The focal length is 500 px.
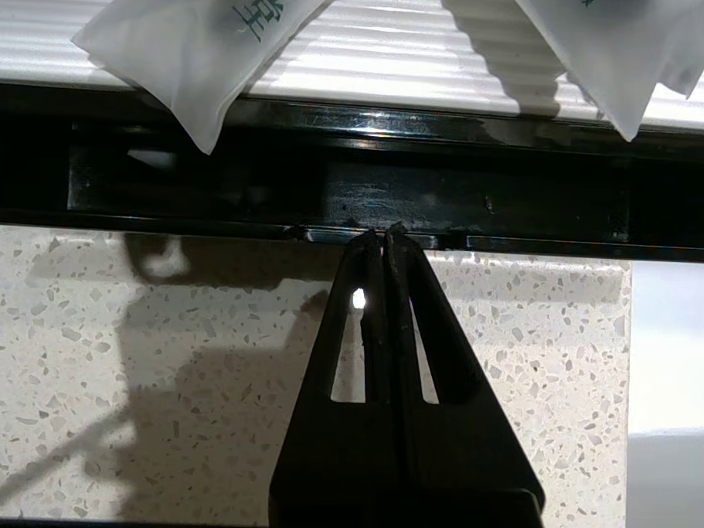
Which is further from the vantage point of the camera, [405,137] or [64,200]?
[64,200]

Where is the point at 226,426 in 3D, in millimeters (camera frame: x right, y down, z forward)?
(-46, 60, 182)

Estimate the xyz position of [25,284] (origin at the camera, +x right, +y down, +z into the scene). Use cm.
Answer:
(-11.7, 0.8, 17.6)

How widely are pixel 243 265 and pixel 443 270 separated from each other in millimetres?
75

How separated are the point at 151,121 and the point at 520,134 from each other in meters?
0.09

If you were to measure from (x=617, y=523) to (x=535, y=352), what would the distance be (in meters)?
0.08

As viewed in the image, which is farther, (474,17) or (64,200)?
(64,200)

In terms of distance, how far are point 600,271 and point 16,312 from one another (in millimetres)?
218

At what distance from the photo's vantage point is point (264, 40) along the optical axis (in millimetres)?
108

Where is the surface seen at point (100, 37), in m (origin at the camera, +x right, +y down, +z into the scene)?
(-0.052, -0.047, 0.103)

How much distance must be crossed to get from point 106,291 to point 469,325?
135 mm

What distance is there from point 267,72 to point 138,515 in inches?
6.28

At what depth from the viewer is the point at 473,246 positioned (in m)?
0.14

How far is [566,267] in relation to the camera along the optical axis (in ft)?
0.65

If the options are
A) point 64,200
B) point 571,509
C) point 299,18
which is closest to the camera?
point 299,18

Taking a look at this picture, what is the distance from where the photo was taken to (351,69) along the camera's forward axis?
4.72 inches

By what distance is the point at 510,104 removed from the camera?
0.410 ft

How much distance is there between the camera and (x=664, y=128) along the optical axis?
0.13 meters

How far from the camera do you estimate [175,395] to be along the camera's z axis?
0.18 m

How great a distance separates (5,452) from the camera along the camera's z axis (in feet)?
0.57

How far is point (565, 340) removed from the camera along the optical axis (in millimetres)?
196

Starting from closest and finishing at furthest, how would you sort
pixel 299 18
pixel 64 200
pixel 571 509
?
pixel 299 18 < pixel 64 200 < pixel 571 509

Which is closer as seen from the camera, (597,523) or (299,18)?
(299,18)
